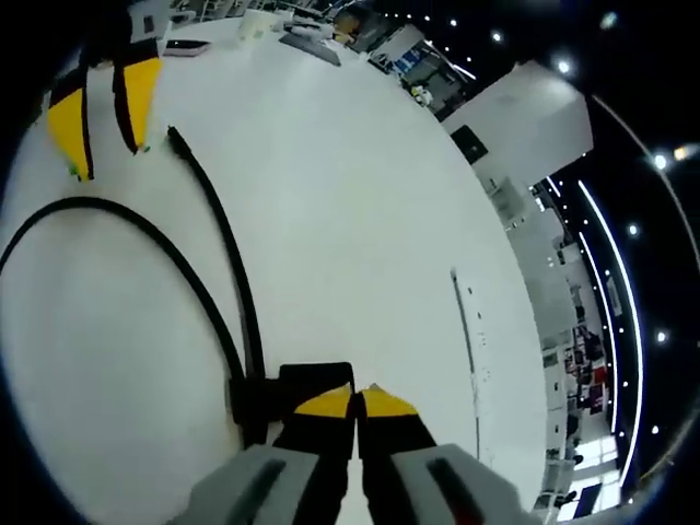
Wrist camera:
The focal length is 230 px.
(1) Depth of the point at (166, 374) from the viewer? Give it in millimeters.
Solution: 72mm
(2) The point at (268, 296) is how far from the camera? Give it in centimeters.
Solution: 12.0cm
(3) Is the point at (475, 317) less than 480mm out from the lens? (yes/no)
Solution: yes
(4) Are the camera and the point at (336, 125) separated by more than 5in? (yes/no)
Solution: yes
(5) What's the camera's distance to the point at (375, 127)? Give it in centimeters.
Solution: 32.2cm
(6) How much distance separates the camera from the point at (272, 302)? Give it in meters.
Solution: 0.120m
